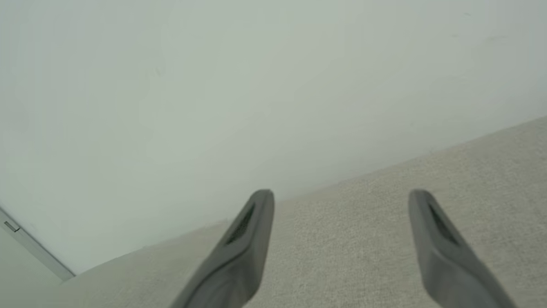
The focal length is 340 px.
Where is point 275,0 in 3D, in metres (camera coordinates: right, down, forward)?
(0.006, -0.248, 0.572)

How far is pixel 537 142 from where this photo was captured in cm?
32.9

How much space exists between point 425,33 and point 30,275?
3.705 feet

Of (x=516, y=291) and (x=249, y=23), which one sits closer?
(x=516, y=291)

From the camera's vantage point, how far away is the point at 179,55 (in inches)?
25.91

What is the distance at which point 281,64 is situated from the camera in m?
0.612

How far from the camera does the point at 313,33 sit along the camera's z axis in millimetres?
575

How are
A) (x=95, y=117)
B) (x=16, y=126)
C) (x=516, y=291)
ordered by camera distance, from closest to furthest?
(x=516, y=291) < (x=95, y=117) < (x=16, y=126)

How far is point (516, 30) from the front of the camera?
0.482m

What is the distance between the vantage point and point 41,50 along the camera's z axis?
733mm

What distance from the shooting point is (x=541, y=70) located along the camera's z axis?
1.614 ft

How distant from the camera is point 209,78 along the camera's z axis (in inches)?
26.02

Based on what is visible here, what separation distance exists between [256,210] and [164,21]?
2.036ft

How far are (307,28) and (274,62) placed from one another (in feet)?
0.270

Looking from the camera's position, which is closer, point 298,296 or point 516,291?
point 516,291

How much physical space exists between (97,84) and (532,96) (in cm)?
80.3

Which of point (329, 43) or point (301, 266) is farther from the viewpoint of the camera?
point (329, 43)

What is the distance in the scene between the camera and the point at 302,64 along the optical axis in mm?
601

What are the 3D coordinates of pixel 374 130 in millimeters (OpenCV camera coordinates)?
(187, -45, 612)

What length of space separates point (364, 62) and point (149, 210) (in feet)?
1.946

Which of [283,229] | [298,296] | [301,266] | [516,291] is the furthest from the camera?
[283,229]

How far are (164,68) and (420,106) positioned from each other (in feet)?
1.551

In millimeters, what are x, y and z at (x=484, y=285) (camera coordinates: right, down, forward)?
(44, 28, 63)
